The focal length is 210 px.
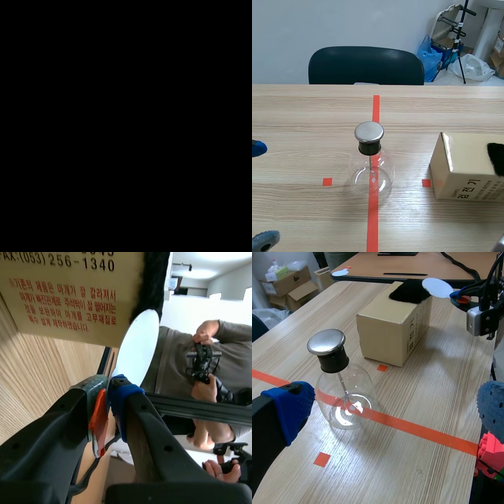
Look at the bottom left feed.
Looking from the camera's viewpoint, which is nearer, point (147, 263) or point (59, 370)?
point (147, 263)

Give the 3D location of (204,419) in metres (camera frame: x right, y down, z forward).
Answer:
(0.303, 0.162, 0.793)

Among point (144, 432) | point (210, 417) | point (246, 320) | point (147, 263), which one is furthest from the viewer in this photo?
point (246, 320)

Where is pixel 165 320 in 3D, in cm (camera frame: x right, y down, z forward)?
(44.8, -66.5, 234.5)

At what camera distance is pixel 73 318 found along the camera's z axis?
146mm

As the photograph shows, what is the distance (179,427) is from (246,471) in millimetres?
284

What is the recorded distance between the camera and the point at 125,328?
14.3 cm

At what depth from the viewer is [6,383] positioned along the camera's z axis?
17.5 centimetres

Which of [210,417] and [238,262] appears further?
[238,262]

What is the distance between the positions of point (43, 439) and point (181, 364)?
2.872 feet

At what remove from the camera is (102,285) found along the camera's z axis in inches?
4.79

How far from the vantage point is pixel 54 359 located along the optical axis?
249 millimetres

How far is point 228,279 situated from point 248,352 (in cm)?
211.4

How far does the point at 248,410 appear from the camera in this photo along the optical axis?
0.76 metres

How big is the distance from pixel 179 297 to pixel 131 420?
240.3cm

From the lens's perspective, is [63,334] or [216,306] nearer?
[63,334]

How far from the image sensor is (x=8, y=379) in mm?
176

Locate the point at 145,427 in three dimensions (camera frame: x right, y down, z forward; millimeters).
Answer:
(7, 17, 71)

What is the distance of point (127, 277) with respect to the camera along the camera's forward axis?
0.12m

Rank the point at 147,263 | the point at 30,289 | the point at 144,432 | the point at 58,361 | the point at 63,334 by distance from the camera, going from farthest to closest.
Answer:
1. the point at 58,361
2. the point at 63,334
3. the point at 30,289
4. the point at 147,263
5. the point at 144,432

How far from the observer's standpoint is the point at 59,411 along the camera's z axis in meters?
0.08

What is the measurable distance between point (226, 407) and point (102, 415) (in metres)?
0.78

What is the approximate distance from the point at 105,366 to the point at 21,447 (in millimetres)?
397
